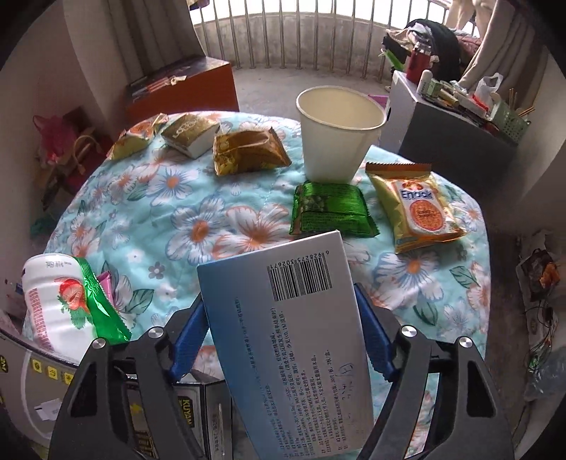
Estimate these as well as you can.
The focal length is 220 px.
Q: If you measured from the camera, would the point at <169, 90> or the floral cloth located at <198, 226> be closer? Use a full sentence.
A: Of the point at <169, 90> and the floral cloth located at <198, 226>, the lower depth value goes to the floral cloth located at <198, 226>.
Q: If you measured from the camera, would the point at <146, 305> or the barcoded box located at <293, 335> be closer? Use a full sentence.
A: Of the point at <146, 305> and the barcoded box located at <293, 335>, the lower depth value goes to the barcoded box located at <293, 335>.
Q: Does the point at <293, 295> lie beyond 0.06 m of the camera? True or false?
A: True.
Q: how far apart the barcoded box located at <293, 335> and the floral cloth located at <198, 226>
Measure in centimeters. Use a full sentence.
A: The straight-line distance between the barcoded box located at <293, 335> and the floral cloth located at <198, 226> is 14.5 cm.
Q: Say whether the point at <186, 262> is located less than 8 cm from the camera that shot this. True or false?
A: False.
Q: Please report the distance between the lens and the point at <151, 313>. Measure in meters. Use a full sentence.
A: The point at <151, 313> has a depth from the camera of 0.153 m.
